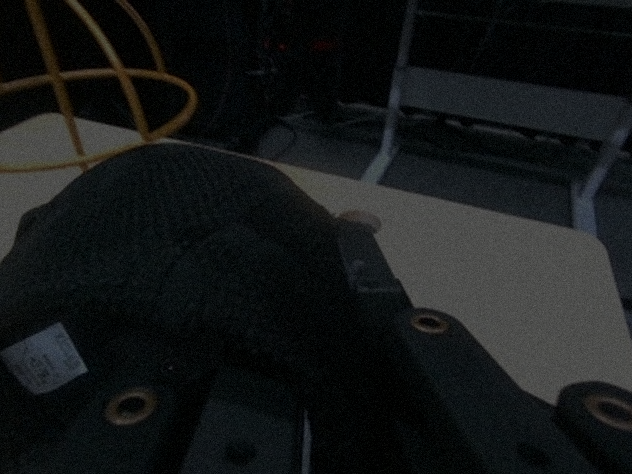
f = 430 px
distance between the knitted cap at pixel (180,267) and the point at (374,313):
38 millimetres
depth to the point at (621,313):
399 millimetres
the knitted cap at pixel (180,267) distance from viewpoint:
63 millimetres
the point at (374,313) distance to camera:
82 millimetres
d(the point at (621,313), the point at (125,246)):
452 millimetres
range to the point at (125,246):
66 millimetres
